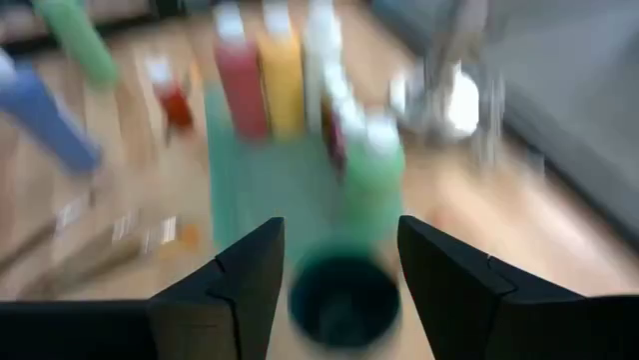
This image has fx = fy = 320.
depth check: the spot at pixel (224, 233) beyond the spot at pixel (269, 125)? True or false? False.
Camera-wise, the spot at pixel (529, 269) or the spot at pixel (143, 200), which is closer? spot at pixel (529, 269)
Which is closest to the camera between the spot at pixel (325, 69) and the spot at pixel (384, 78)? spot at pixel (325, 69)
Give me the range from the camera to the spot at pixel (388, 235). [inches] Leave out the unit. 14.6
